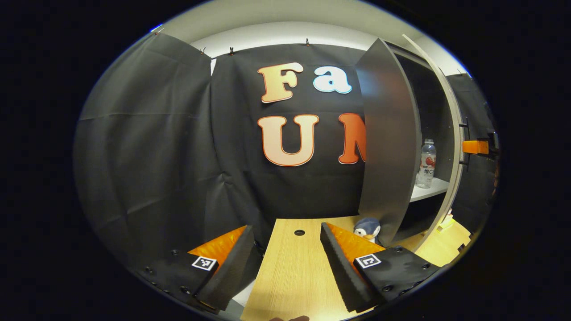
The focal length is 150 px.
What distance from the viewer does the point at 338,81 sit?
706 mm

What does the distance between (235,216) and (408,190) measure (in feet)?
2.892

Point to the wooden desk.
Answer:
(294, 272)

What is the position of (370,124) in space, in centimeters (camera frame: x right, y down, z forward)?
(35.4, -18.9, 52.4)

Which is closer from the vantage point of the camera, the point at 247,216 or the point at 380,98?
the point at 380,98

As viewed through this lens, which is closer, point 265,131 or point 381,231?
point 381,231

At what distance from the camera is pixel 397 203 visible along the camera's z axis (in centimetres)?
34.2

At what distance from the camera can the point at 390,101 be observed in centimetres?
34.4

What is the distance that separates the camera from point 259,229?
934 mm

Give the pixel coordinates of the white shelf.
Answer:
(434, 188)

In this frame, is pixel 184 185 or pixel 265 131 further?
pixel 265 131

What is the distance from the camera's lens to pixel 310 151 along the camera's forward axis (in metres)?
0.774

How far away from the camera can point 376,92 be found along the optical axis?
41.1 cm

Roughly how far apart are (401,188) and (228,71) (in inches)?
44.63

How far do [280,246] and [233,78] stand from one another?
43.69 inches

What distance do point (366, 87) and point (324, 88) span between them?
29.9 centimetres

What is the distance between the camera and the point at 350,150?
0.738 m

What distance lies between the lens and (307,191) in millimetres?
816

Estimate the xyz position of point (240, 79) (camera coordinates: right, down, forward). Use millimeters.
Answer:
(-300, -601, 729)

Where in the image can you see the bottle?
(426,164)
